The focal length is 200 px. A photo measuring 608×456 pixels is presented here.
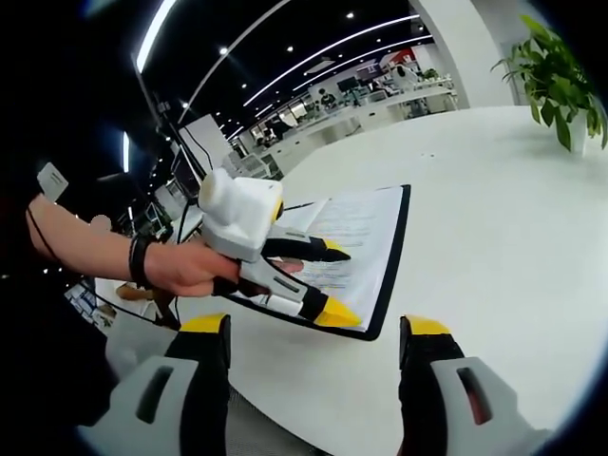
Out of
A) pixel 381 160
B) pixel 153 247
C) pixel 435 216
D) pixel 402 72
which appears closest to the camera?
pixel 153 247

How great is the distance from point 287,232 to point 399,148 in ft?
1.690

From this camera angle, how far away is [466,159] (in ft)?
1.100

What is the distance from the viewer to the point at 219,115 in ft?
14.515

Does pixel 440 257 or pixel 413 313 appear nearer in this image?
pixel 413 313

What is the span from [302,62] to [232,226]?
5823 millimetres

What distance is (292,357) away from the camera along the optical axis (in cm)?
21.0

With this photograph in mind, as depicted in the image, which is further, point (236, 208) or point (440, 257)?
point (440, 257)

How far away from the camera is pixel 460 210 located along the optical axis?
0.249m

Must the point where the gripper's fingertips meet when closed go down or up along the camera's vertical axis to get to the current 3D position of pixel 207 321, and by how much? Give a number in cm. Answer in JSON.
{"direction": "up", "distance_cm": 1.9}

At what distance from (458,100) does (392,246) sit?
2977 mm

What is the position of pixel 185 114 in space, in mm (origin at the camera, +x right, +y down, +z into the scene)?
(-2949, -2769, 3414)

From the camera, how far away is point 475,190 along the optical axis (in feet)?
0.845

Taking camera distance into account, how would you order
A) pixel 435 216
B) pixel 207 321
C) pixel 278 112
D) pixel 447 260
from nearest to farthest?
pixel 207 321 → pixel 447 260 → pixel 435 216 → pixel 278 112

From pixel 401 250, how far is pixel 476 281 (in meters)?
0.116

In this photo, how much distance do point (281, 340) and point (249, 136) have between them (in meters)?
5.780

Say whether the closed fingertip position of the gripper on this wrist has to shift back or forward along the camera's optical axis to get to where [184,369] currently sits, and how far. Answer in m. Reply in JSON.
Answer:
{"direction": "back", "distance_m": 0.080}

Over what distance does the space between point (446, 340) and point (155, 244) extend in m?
0.269

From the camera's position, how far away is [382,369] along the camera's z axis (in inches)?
5.99

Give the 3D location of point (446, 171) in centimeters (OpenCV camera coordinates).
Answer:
(28.5, -13.0, 34.4)

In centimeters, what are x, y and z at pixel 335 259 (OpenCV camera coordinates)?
(3.4, 3.8, 28.1)

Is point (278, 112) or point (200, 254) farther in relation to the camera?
point (278, 112)

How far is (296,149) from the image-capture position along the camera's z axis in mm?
2693

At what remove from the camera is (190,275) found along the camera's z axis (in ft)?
0.577

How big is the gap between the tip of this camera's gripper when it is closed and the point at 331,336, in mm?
106

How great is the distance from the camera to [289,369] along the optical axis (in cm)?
19.8

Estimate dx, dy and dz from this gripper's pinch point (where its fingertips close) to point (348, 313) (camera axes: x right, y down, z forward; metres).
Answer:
(0.032, 0.018, 0.062)
